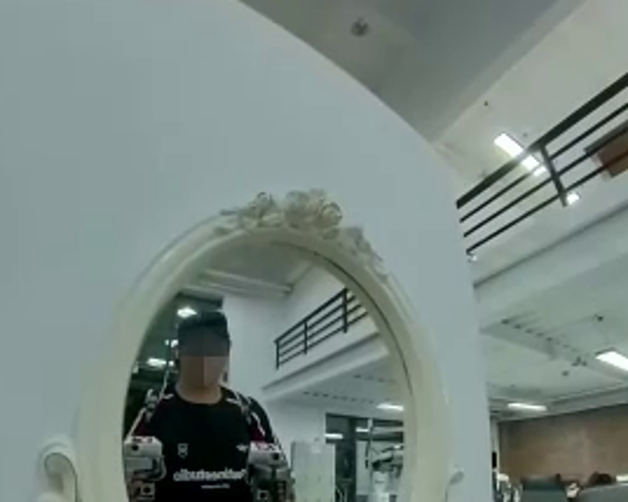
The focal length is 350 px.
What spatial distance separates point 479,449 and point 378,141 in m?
0.74

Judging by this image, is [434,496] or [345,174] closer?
[434,496]

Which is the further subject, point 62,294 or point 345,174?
point 345,174

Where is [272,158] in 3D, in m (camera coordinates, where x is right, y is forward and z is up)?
(-0.072, 0.655, 0.169)

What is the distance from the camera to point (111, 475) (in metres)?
0.29

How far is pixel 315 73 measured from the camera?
36.90 inches

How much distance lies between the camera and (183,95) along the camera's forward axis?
63.4cm

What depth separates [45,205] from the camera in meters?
0.42

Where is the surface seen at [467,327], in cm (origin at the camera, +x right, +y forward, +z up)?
(34.1, 74.8, -15.4)

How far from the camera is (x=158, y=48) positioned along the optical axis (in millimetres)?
681

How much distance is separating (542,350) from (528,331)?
35.0 cm

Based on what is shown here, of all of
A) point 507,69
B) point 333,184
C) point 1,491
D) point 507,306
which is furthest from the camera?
point 507,69

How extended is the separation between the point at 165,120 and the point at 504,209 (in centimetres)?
337.8

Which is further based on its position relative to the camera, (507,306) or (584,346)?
(584,346)

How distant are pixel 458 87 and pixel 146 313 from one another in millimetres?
4677

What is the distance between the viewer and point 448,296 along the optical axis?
2.459 feet

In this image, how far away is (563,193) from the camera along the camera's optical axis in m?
2.68

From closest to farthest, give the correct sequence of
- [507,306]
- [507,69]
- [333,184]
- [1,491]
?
[1,491] → [333,184] → [507,306] → [507,69]

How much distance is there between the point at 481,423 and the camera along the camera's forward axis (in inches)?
25.02

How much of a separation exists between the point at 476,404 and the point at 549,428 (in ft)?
20.23

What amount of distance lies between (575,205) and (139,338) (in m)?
3.01

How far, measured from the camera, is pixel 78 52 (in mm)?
585

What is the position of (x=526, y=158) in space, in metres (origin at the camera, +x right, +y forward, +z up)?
(1.953, 3.200, 0.936)
